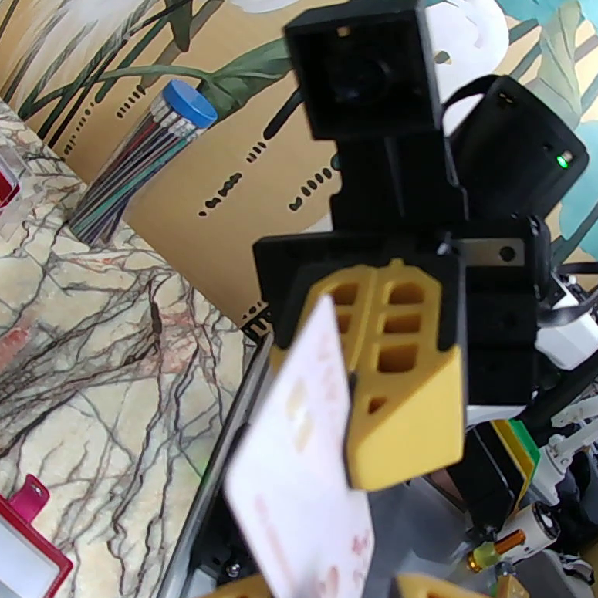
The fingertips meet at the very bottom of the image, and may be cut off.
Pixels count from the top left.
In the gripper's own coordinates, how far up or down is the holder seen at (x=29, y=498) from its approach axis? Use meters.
down 0.148 meters
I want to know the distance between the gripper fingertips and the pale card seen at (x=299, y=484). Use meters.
0.019 meters
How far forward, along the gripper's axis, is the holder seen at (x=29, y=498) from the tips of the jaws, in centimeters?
16.0 centimeters
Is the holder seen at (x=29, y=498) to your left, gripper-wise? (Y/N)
Y
